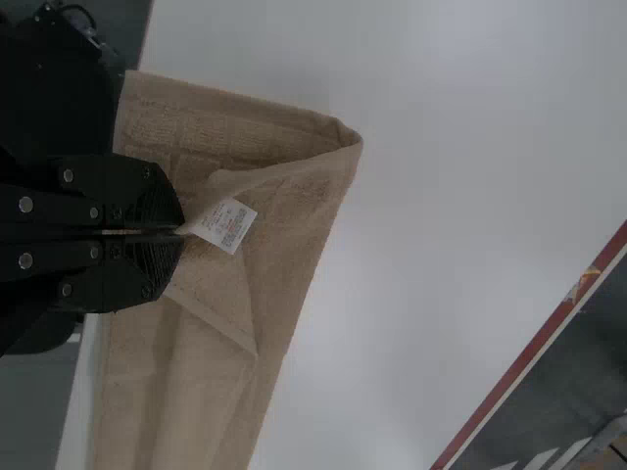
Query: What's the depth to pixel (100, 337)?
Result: 0.29 meters
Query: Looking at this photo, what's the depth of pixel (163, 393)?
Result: 0.33 meters
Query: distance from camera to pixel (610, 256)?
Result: 2.50 meters
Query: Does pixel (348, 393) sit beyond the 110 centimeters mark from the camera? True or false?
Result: False
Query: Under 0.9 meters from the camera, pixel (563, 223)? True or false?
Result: True
